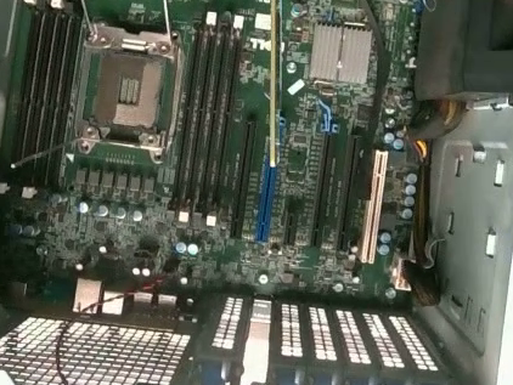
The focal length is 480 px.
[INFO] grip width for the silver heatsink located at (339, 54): 4.5 centimetres
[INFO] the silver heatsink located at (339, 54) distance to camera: 37.0 centimetres
